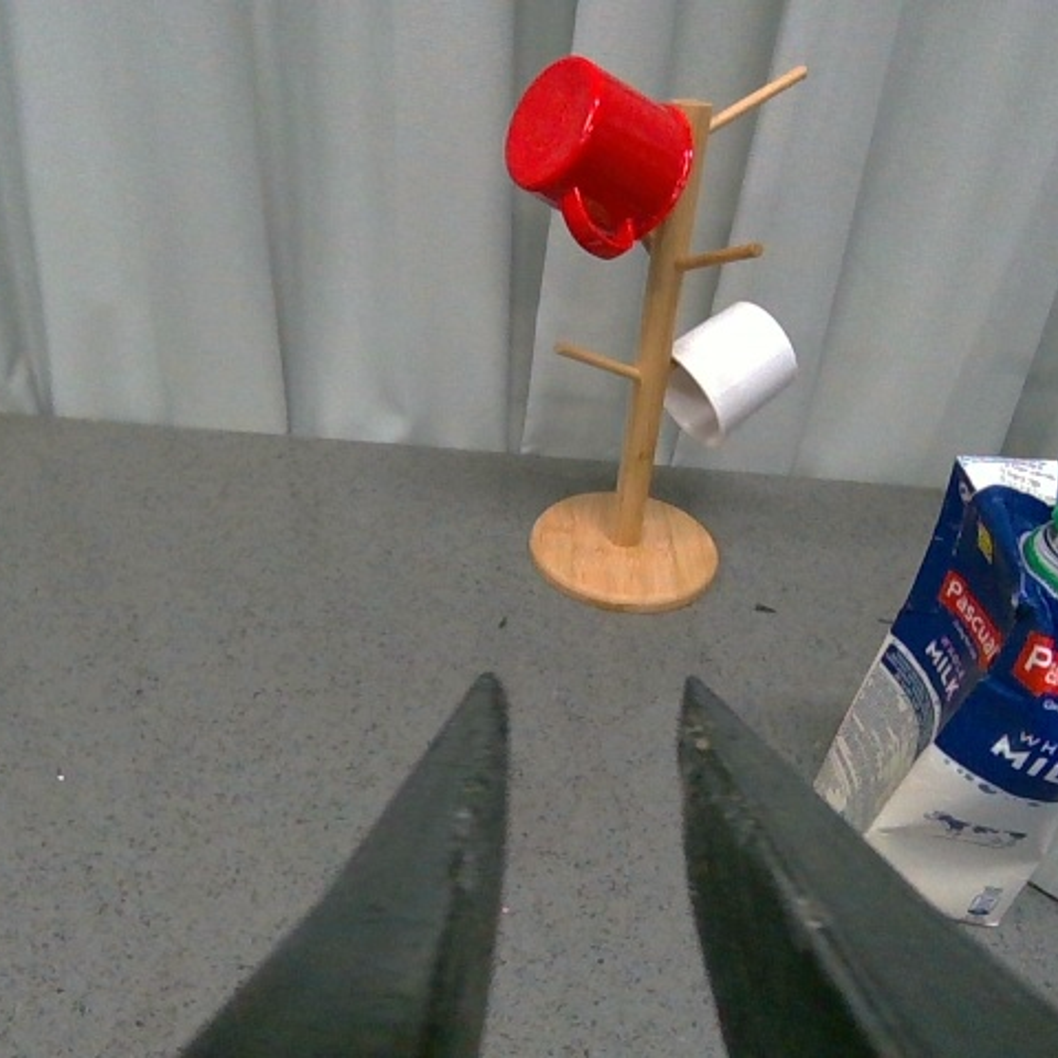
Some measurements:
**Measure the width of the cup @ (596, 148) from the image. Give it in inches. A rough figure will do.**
4 inches

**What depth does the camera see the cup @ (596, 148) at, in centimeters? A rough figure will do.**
41 centimeters

